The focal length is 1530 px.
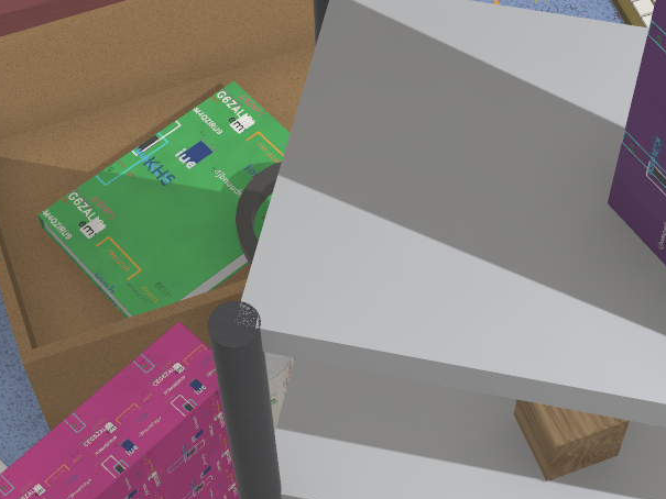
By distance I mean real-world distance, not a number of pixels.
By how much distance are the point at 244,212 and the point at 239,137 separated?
10.0 cm

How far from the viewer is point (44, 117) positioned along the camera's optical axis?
133.6 centimetres

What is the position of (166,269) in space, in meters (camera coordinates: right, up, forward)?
(-0.135, -0.016, 1.241)

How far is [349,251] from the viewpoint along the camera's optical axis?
21.92 inches

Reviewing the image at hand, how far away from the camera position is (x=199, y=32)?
4.327 ft

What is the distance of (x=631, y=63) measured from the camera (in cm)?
60.0

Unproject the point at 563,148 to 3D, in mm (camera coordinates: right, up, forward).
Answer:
(87, 38, 579)

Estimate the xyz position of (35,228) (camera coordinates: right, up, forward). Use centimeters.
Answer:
(-25.0, 1.8, 129.0)

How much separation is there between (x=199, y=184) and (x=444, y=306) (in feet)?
2.50

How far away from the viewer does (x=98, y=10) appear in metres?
1.26

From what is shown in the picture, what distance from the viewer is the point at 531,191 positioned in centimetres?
56.9

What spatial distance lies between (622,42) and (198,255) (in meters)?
0.69

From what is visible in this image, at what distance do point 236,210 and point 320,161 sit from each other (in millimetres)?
696

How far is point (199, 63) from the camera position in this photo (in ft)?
4.44

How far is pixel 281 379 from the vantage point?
1079 millimetres

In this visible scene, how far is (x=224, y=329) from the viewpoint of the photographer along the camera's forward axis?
541 millimetres
